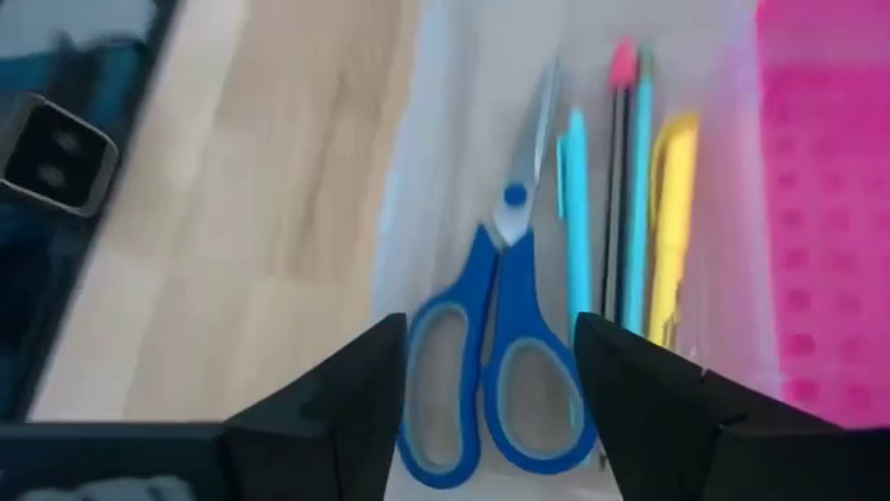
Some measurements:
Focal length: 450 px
1. Which edge of the photo, left or right, is the yellow pen at [675, 148] farther from?
left
2. Which side should I shove the blue pen at [637, 215] from, right or left, so it slides out of the frame across the closer side edge?
left
3. If this image were spun half a turn, would the gripper appear right of the yellow pen at [675, 148]?
yes
